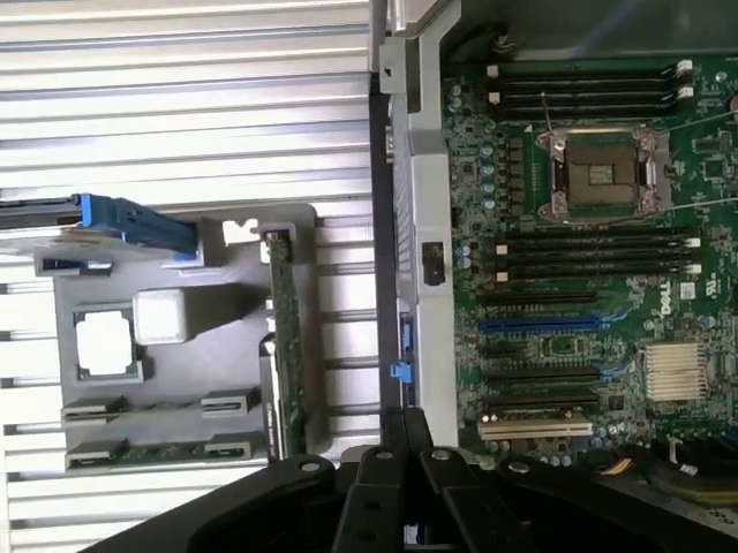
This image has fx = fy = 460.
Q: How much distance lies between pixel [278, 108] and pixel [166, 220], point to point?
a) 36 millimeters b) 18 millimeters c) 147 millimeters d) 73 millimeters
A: c
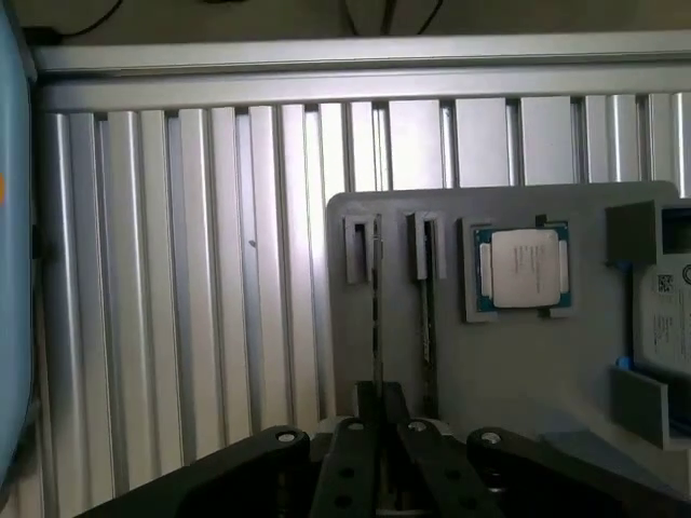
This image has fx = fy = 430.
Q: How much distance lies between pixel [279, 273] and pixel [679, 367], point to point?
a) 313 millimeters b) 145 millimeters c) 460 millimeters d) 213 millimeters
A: d
